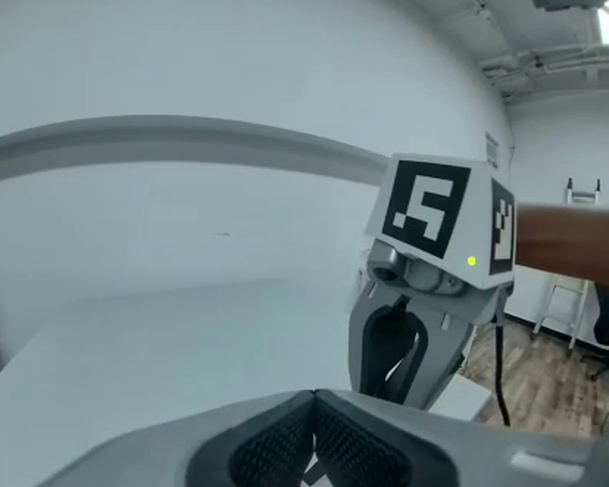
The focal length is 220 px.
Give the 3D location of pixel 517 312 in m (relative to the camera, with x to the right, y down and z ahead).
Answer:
(2.987, 0.833, 2.255)

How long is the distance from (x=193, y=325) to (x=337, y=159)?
117.1 cm

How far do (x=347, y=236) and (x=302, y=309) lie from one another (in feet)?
2.60

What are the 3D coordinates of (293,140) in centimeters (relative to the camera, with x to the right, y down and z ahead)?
(-6.0, -55.0, 116.5)

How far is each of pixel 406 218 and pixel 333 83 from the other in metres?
1.30

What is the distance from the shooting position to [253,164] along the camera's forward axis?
1118 mm

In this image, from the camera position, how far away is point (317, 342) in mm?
511

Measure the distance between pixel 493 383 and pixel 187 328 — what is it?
81.63 inches

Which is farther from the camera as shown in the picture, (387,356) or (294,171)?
(294,171)

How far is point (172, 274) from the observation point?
98.4 centimetres

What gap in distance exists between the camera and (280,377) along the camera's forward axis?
0.37m

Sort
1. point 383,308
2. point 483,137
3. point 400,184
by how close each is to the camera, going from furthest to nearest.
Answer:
1. point 483,137
2. point 383,308
3. point 400,184

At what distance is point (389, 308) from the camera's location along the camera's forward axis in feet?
0.52

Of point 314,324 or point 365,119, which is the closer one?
point 314,324

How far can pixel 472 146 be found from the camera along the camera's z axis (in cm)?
183.3

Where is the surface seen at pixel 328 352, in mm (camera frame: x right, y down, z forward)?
(55, 247, 462)

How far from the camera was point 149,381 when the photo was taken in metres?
0.32

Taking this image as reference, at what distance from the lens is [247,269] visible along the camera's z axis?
3.782 feet

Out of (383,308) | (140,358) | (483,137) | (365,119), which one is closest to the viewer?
(383,308)

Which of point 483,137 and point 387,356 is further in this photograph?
point 483,137

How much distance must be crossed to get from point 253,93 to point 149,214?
0.71m

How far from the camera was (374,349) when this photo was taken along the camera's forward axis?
6.61 inches

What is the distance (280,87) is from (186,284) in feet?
3.42
